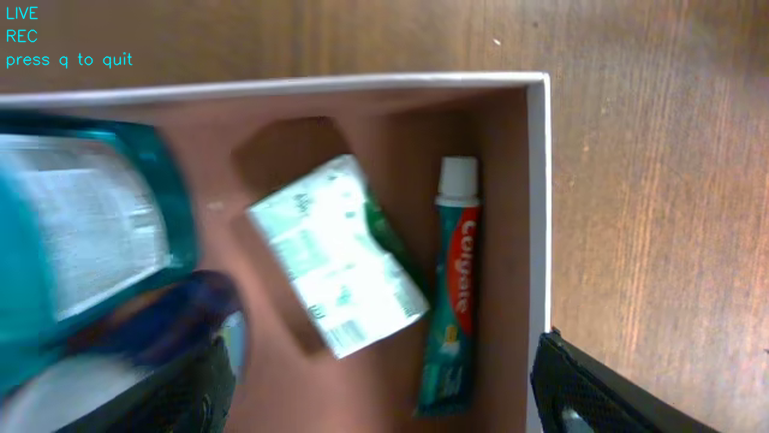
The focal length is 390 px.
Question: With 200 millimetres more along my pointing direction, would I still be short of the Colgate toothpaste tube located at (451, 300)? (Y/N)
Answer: N

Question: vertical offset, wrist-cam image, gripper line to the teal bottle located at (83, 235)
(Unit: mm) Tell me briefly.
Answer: Shift 11 millimetres up to line up.

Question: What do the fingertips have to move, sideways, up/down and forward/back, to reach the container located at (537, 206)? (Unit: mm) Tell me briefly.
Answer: 48 millimetres to the right, 21 millimetres up and 41 millimetres forward to get there.

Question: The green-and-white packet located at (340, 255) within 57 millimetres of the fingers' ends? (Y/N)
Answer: N

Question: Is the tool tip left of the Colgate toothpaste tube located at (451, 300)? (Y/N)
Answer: Y

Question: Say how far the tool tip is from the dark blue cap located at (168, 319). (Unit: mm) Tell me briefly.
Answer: The dark blue cap located at (168, 319) is 113 millimetres away.

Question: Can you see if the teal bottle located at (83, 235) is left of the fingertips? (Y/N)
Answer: Y

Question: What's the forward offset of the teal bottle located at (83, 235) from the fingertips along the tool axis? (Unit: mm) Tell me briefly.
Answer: I'd say 41 millimetres.

